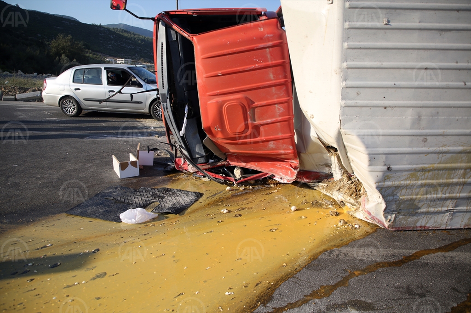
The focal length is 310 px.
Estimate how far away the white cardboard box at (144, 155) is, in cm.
493.4
